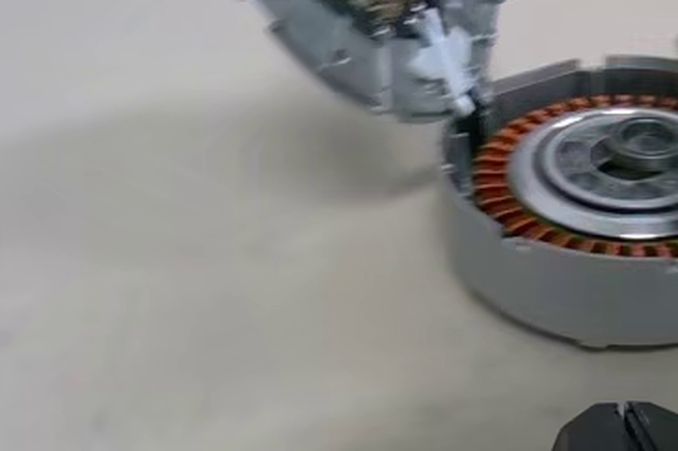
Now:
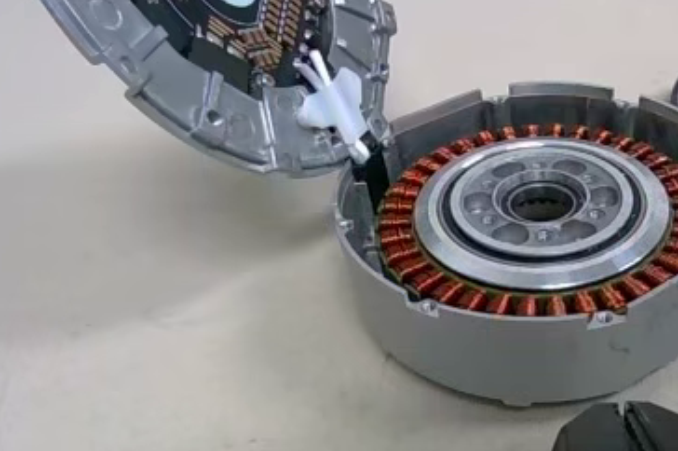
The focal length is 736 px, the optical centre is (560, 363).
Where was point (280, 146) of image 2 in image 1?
[395, 90]
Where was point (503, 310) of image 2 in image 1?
[589, 250]
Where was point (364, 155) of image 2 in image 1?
[468, 108]
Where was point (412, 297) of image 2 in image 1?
[504, 233]
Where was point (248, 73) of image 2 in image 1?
[371, 23]
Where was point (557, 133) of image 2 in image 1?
[650, 103]
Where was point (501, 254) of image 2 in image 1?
[589, 204]
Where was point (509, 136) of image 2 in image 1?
[603, 104]
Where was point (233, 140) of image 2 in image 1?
[354, 81]
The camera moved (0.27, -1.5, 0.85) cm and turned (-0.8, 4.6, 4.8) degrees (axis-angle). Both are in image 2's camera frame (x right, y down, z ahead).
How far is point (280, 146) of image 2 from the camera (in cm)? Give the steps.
Same point in image 1: (395, 90)
Lens distortion: small
Corrected for the turn = (395, 90) rotated by (0.8, -4.6, -4.8) degrees = (307, 90)
Shift in y = 90 − 146 = -56 px
Pixels from centre = 90 − 363 = -273 px
Depth = (focal length × move down − pixels from centre × move ahead) / shift = (736 × (-1.5) − (-273) × 0.85) / (-56) = (-1104 − (-232.05)) / (-56) = -871.95 / (-56) = 15.6 cm
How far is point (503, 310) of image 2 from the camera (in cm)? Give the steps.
Same point in image 1: (589, 250)
Lens distortion: small
Corrected for the turn = (589, 250) rotated by (0.8, -4.6, -4.8) degrees = (520, 240)
Shift in y = 240 − 310 = -70 px
Pixels from centre = 240 − 363 = -123 px
Depth = (focal length × move down − pixels from centre × move ahead) / shift = (736 × (-1.5) − (-123) × 0.85) / (-70) = (-1104 − (-104.55)) / (-70) = -999.45 / (-70) = 14.3 cm
